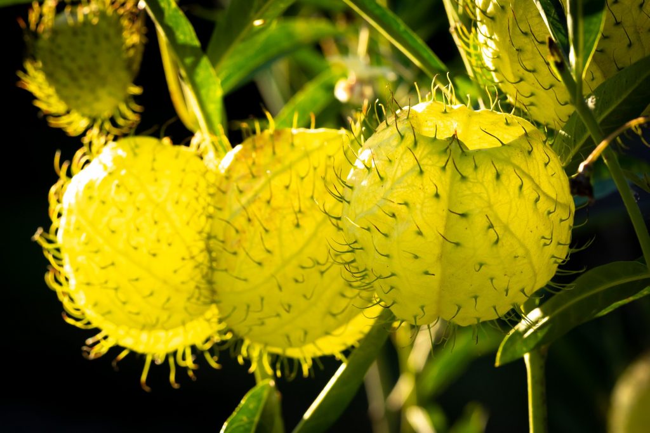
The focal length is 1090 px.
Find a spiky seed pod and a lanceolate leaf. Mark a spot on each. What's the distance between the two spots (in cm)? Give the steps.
Spiky seed pod: at (136, 252), depth ≈ 26.9 cm
Lanceolate leaf: at (271, 48), depth ≈ 39.1 cm
Difference in the image plane ≈ 7.4 cm
Depth difference = 39.1 − 26.9 = 12.2 cm
Straight-line distance = √(difference in the image plane² + depth difference²) = √(7.4² + 12.2²) = 14.3 cm
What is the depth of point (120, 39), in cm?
33.3
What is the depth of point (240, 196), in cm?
26.5
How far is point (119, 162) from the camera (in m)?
0.27
